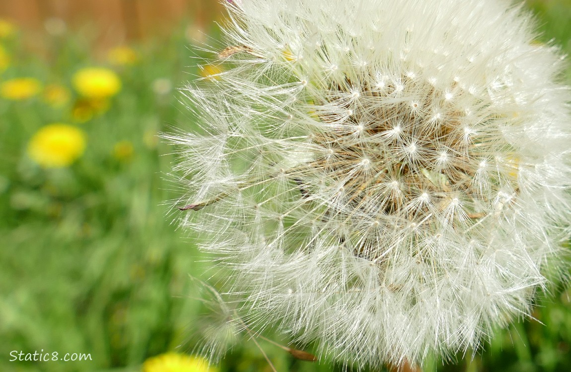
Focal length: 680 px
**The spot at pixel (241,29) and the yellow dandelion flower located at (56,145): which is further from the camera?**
The yellow dandelion flower located at (56,145).

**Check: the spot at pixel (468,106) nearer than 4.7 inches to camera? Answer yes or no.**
No.

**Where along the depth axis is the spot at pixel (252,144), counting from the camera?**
~10.0 inches.

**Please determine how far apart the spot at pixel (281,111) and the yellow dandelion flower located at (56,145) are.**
~8.6 inches.

